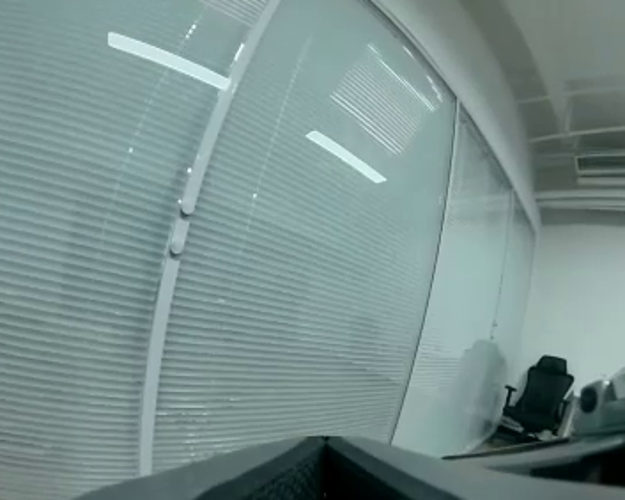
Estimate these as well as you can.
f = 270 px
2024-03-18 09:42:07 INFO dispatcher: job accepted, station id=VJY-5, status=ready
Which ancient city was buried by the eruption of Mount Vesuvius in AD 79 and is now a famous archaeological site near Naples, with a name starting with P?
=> Pompeii
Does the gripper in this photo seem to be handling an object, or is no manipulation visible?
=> No manipulation visible
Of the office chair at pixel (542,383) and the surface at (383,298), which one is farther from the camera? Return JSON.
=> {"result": "office chair at pixel (542,383)"}
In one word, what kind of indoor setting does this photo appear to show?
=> Office
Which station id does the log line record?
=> VJY-5
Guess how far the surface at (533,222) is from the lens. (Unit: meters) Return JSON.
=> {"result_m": 2.572}
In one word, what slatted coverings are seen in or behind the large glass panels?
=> Blinds
